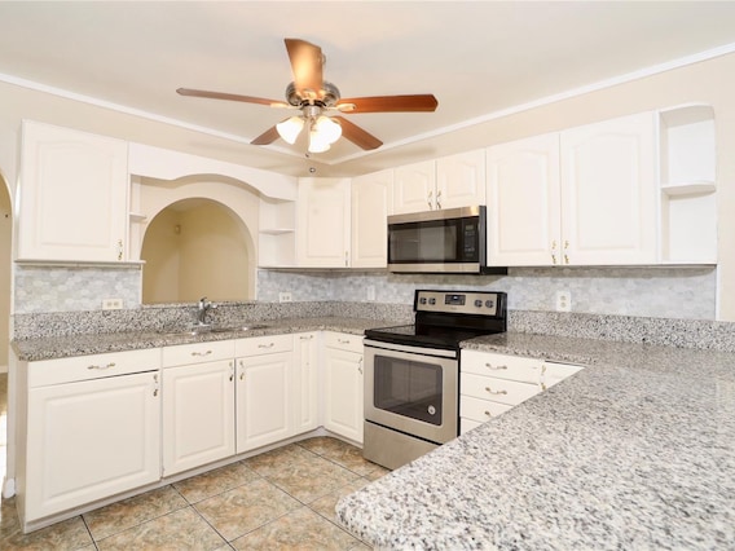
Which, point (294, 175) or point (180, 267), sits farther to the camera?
point (180, 267)

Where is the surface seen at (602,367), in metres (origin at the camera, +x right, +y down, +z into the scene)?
(0.91, 0.36, 1.59)

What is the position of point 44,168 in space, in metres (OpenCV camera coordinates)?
(-1.71, -0.57, 2.28)

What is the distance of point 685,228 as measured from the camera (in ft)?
6.82

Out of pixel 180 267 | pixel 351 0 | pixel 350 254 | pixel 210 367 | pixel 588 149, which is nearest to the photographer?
pixel 351 0

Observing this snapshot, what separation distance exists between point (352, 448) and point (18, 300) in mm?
2236

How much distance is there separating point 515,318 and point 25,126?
2.96 m

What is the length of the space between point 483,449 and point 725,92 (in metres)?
2.30

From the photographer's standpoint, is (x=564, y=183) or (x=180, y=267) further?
(x=180, y=267)

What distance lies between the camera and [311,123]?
208cm

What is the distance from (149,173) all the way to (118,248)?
0.52 metres

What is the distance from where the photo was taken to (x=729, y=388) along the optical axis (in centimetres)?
124

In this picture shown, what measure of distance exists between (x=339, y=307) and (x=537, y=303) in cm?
187

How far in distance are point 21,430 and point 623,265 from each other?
3.13 metres

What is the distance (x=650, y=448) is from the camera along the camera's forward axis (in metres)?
0.78

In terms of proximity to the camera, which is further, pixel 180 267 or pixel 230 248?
pixel 180 267

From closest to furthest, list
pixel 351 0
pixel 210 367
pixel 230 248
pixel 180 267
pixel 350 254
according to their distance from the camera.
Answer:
pixel 351 0 → pixel 210 367 → pixel 350 254 → pixel 230 248 → pixel 180 267

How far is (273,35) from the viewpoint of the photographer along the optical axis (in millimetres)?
1992

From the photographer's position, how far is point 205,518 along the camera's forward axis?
219 centimetres

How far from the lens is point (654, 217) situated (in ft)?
6.29

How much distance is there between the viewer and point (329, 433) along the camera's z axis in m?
3.21

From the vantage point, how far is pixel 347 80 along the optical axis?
2.44 meters

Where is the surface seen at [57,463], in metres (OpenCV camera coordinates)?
(-1.50, 0.91, 2.09)
